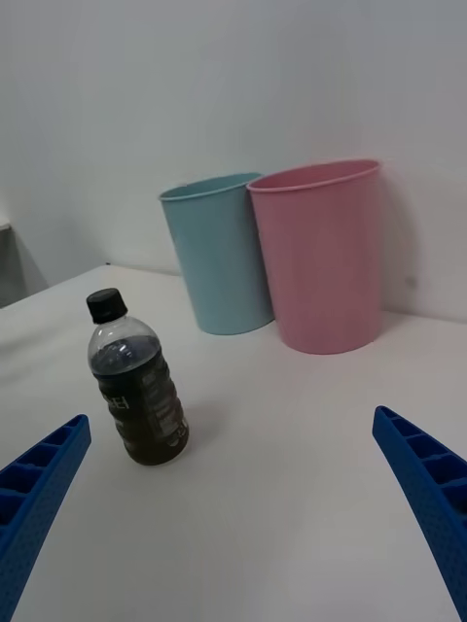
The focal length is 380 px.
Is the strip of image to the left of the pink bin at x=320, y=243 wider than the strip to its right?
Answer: Yes.
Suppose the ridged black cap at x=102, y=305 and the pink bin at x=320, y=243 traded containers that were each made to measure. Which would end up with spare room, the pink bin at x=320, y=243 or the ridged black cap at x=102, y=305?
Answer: The ridged black cap.
